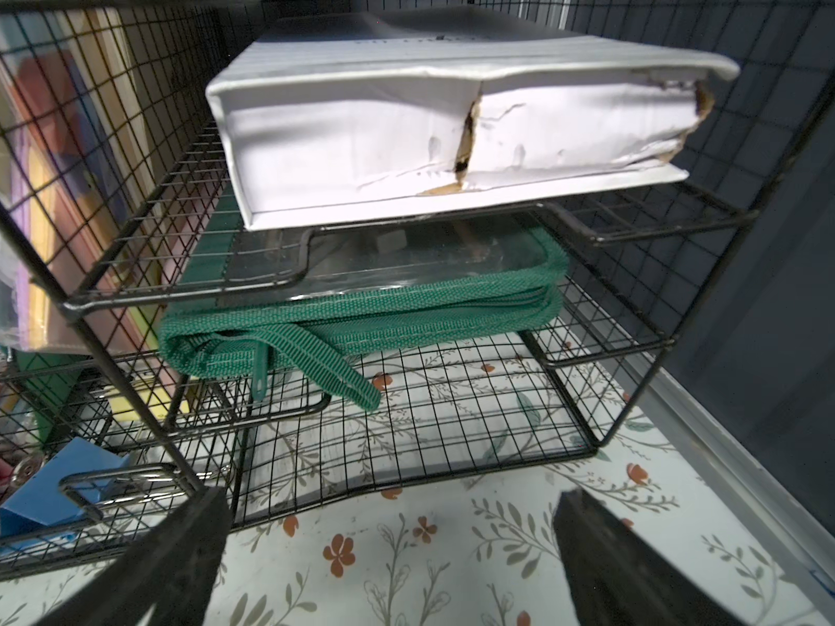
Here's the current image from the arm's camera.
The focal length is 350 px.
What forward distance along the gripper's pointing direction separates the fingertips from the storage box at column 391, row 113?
Approximately 65 mm.

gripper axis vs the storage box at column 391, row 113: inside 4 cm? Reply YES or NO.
NO

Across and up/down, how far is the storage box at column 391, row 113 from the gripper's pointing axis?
2 mm left, then 89 mm up.

